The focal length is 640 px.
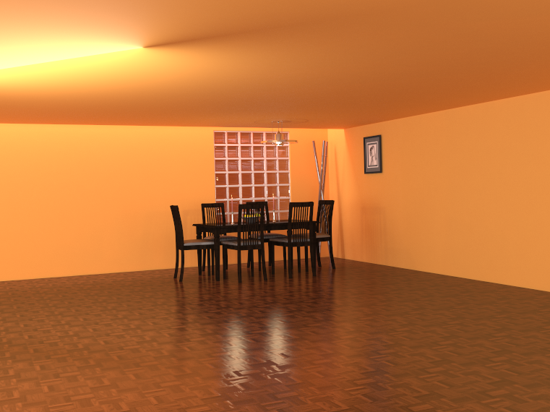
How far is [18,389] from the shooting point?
3.06 meters

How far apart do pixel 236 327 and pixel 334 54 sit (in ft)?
6.34

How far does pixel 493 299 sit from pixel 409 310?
852 millimetres

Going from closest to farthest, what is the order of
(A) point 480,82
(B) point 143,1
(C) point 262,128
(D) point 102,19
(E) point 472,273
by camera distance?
(B) point 143,1 → (D) point 102,19 → (A) point 480,82 → (E) point 472,273 → (C) point 262,128

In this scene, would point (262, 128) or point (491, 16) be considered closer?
point (491, 16)

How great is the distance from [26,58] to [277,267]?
4.66 metres

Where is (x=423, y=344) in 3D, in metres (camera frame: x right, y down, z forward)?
(0.87, 0.81, 3.81)

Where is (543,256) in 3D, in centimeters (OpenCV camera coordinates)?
(231, 44, 561)

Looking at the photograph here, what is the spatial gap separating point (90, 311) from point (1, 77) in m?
1.96

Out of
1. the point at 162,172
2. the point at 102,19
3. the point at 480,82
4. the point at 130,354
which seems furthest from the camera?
the point at 162,172

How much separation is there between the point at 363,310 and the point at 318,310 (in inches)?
13.3

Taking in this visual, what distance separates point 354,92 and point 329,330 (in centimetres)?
207

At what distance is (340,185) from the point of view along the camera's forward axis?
859cm

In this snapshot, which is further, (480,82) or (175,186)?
(175,186)

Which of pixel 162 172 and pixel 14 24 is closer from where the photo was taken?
pixel 14 24

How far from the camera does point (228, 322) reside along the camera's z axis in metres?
4.57

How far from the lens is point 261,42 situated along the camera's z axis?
11.1 feet

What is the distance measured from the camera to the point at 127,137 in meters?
7.65

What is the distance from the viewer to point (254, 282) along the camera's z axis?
258 inches

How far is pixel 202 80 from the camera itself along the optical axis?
448 cm

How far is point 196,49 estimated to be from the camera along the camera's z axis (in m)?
3.50

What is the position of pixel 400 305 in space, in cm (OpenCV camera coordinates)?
(98, 78, 508)

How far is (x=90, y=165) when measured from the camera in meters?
7.47
